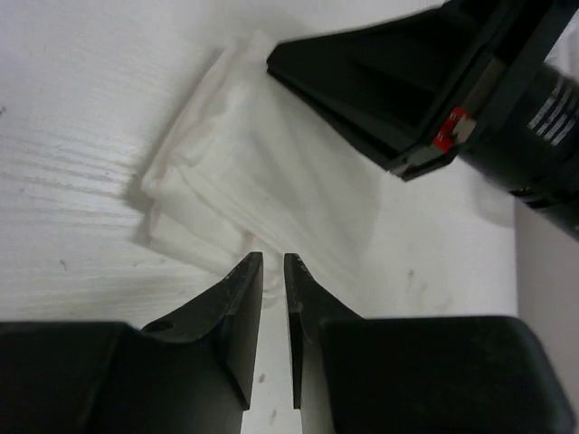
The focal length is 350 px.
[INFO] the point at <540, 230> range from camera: 62.8 centimetres
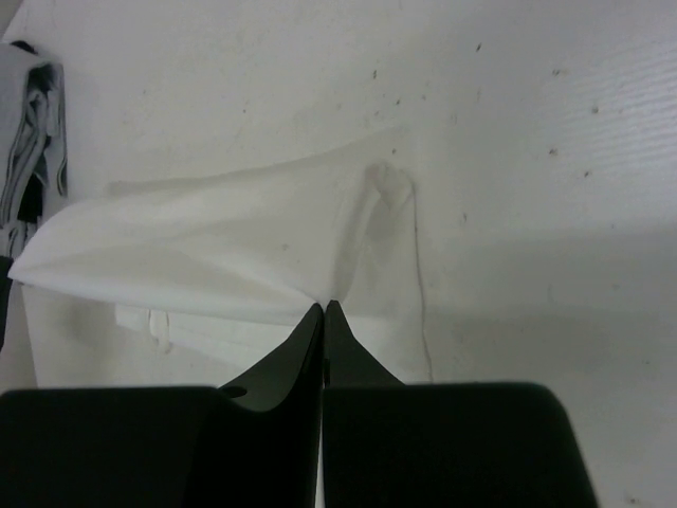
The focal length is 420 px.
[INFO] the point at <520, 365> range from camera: 17.7 centimetres
